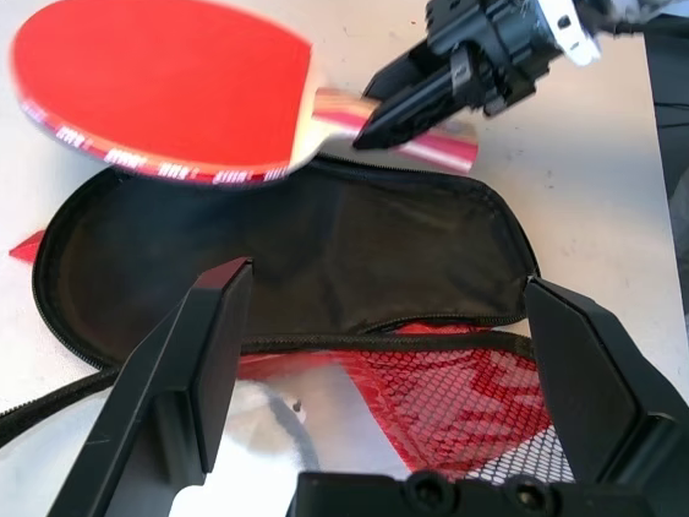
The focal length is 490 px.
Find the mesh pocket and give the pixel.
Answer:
(470,392)

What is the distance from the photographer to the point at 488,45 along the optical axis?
23.5cm

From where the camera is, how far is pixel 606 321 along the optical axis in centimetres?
9.7

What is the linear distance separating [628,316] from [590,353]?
23.2 centimetres

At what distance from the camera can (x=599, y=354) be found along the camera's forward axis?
0.090 metres

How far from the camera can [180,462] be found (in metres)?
0.085

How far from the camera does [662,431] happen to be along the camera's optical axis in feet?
0.251

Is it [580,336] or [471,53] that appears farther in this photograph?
[471,53]

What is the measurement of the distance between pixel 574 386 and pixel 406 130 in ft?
0.666

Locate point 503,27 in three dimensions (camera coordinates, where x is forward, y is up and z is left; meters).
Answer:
(0.229, 0.110, -0.076)

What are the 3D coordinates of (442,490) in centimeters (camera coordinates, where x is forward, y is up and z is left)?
(6.0, -2.9, -1.2)

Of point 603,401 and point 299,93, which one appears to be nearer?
point 603,401

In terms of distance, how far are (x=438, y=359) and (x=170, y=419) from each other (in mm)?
190

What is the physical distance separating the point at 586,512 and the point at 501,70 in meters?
0.229

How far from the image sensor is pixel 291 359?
0.832 feet

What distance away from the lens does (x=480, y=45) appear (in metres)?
0.236

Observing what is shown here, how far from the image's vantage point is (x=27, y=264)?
0.280 metres
